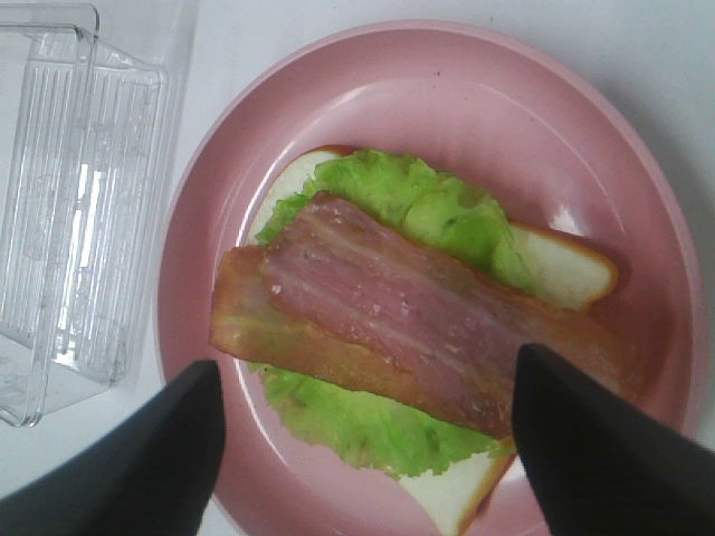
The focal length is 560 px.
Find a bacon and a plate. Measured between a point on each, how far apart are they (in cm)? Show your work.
Bacon: pixel (396, 309), depth ≈ 19.0 cm
Plate: pixel (458, 95), depth ≈ 20.7 cm
Gap in the image plane ≈ 8.1 cm
Depth gap = 20.7 - 19.0 = 1.7 cm
Total distance = √(gap in the image plane² + depth gap²) = √(8.1² + 1.7²) = 8.3 cm
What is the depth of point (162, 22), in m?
0.292
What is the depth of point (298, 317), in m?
0.210
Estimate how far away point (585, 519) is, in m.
0.088
